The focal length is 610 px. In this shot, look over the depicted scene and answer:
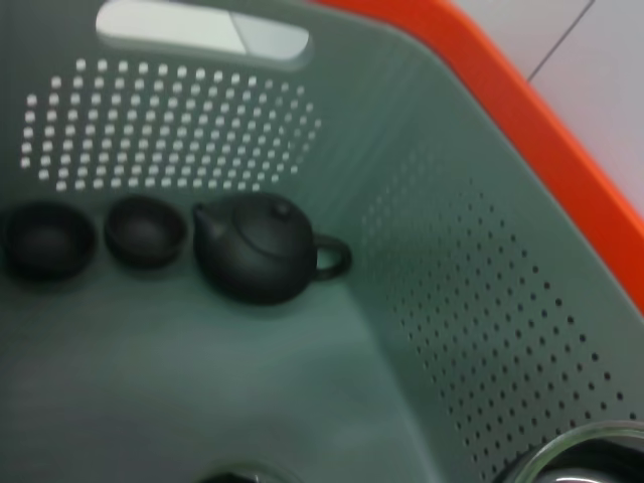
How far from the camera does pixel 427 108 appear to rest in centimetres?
34.6

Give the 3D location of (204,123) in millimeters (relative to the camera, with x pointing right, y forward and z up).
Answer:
(-70, 345, 69)

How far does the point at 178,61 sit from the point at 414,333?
20.7 cm

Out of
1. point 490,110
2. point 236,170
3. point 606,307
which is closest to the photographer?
point 606,307

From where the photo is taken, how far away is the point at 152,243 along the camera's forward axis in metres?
0.367

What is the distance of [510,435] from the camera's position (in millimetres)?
322

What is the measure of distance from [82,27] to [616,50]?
24.7cm

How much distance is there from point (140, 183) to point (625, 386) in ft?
0.913

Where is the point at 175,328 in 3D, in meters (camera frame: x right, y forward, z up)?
(-0.087, 0.349, -0.048)

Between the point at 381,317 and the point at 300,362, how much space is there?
66 mm

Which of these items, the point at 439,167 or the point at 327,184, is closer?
the point at 439,167

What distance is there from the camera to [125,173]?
355 mm

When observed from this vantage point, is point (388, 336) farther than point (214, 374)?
Yes

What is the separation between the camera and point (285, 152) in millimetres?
384

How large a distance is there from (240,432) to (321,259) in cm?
14.1

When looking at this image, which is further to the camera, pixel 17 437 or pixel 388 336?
pixel 388 336

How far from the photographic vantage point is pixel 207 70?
0.319 meters

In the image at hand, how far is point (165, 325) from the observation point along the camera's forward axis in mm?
348

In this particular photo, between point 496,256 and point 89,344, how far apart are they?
218mm

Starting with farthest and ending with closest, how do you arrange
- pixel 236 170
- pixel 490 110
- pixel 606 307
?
pixel 236 170 → pixel 490 110 → pixel 606 307

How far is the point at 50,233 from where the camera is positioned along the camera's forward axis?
1.115 ft

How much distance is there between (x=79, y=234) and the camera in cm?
34.7

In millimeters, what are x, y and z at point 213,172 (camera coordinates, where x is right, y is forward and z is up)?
(-71, 379, 45)
